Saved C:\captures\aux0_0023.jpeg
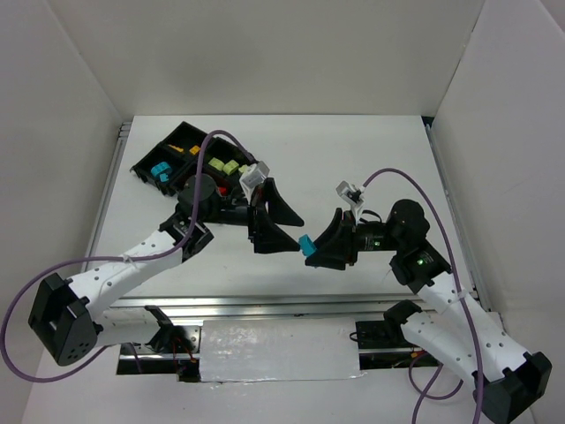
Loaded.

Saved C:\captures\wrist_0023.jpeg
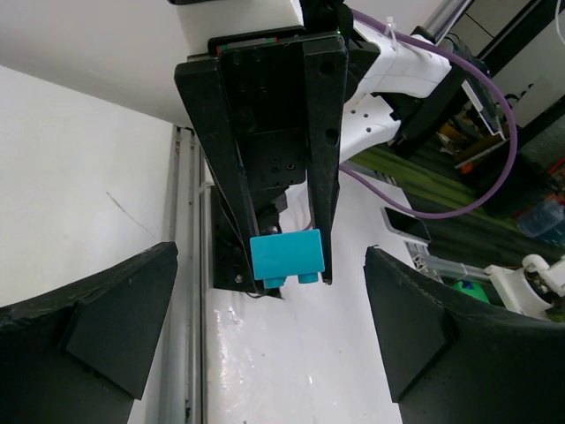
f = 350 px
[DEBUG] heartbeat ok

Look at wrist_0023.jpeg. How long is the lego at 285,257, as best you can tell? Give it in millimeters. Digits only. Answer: 32
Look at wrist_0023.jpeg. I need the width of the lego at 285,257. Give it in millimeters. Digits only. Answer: 19
